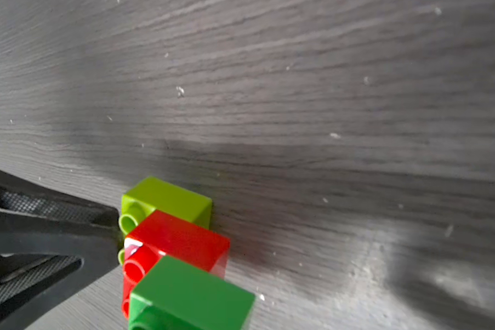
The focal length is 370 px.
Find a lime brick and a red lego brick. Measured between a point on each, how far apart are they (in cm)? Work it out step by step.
Lime brick: at (153, 195), depth ~ 14.7 cm
Red lego brick: at (164, 236), depth ~ 12.8 cm
Offset across the image ~ 1.4 cm
Depth offset = 14.7 - 12.8 = 1.9 cm
Distance = sqrt(offset across the image**2 + depth offset**2) = sqrt(1.4**2 + 1.9**2) = 2.4 cm
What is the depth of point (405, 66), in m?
0.091
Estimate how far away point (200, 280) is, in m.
0.106
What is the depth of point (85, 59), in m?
0.201
